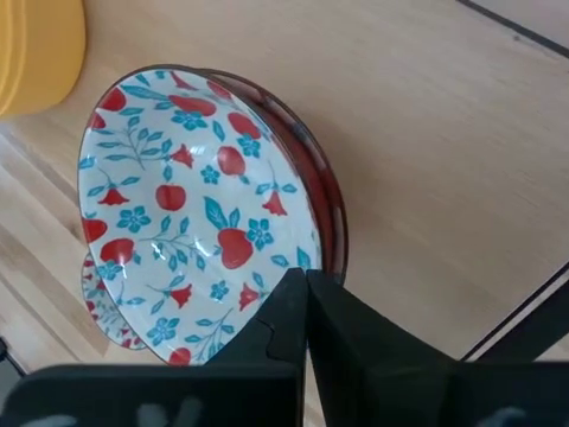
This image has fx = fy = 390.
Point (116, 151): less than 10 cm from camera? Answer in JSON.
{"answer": false}
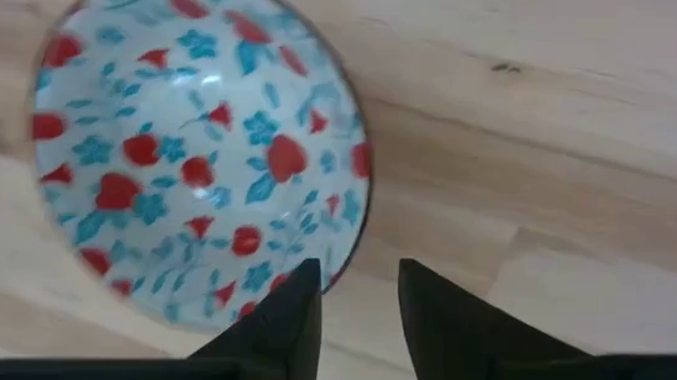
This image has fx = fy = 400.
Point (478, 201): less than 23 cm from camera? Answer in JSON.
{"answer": true}
